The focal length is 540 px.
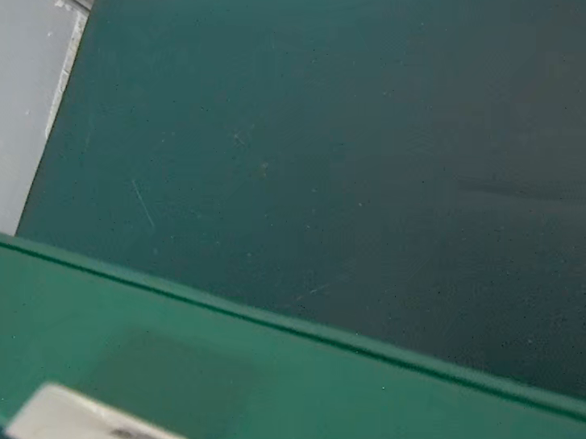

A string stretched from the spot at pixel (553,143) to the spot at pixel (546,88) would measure 3.4 centimetres.
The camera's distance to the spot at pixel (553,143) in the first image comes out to 28.1 centimetres.
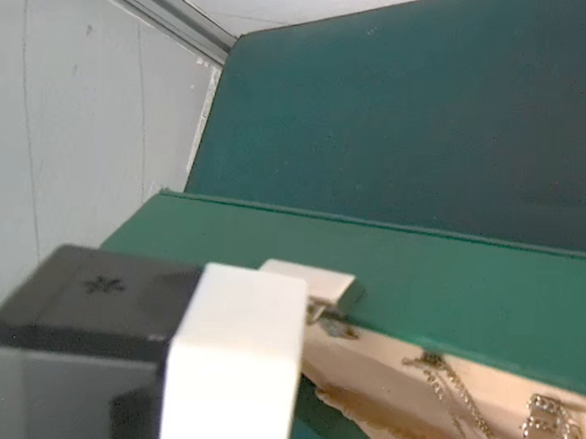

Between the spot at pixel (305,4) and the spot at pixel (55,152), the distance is 28.1 centimetres.
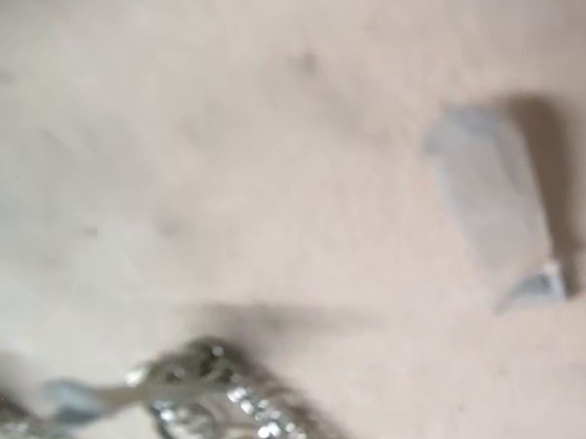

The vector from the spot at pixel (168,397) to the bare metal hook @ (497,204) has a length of 5.2 centimetres.
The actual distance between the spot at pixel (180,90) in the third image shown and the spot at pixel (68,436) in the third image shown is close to 6.2 centimetres.
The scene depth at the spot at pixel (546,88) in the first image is 29.5 centimetres.
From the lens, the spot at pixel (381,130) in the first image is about 36.4 centimetres away.
